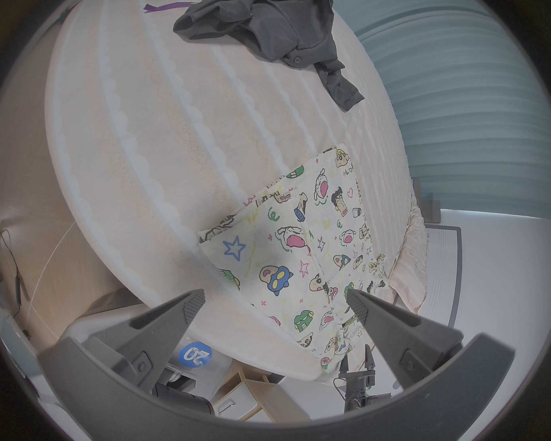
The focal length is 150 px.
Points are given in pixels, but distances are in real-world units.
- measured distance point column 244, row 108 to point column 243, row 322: 29.1 centimetres
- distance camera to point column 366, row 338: 55.6 centimetres
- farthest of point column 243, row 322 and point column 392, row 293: Point column 392, row 293
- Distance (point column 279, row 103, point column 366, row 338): 97.2 centimetres
